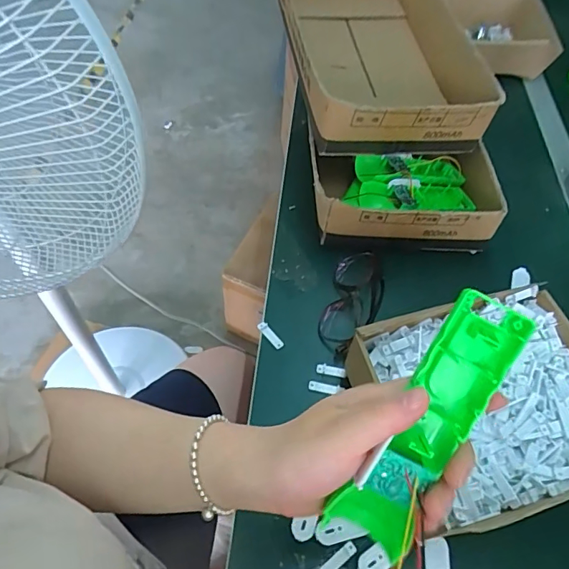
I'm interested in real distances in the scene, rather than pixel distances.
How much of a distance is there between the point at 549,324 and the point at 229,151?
149.3 cm

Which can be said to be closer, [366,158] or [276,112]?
[366,158]

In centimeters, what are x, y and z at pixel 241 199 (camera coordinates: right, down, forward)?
(-14.8, -29.0, 160.0)

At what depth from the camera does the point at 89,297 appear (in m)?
1.360

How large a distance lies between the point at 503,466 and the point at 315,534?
0.170m

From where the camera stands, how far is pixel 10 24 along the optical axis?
296 mm

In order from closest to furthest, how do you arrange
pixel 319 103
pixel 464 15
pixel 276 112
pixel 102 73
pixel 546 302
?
pixel 102 73 < pixel 546 302 < pixel 319 103 < pixel 464 15 < pixel 276 112

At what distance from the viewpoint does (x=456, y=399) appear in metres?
0.266

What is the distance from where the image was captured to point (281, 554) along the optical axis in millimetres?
397

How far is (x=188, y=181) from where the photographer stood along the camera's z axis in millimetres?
1755

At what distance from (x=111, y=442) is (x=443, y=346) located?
0.751ft

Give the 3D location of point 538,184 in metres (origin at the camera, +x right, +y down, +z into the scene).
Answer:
(0.356, -0.140, 0.657)

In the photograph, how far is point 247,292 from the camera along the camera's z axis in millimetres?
1142

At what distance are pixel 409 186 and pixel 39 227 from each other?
41.5 centimetres

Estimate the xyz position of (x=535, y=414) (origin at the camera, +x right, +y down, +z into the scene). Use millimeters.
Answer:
(223, 116, 417)

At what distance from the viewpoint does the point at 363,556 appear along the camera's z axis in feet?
1.293

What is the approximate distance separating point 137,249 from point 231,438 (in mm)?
1295

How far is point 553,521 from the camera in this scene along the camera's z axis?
1.350 feet

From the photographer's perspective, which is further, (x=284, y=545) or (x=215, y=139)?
(x=215, y=139)

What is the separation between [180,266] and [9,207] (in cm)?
103.5

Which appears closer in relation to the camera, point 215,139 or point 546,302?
point 546,302

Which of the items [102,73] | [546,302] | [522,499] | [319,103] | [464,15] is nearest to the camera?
[102,73]

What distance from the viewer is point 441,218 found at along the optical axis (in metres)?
0.527
